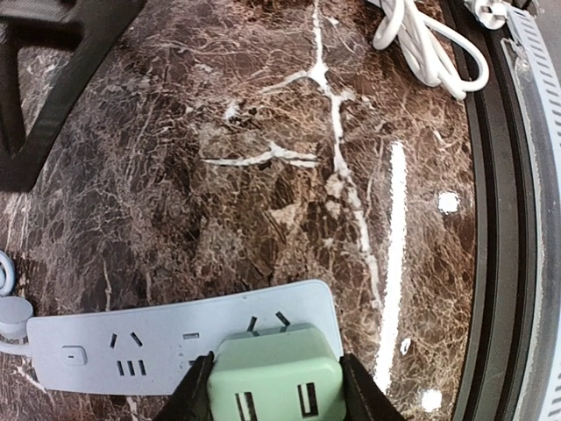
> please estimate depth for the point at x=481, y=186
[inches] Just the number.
6.6
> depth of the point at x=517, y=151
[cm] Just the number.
17.0
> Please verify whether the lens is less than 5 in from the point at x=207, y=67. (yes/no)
No.
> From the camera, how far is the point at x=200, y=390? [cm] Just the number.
7.1
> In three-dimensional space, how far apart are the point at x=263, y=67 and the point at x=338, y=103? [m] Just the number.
0.061
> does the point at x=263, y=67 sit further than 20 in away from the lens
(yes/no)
No.
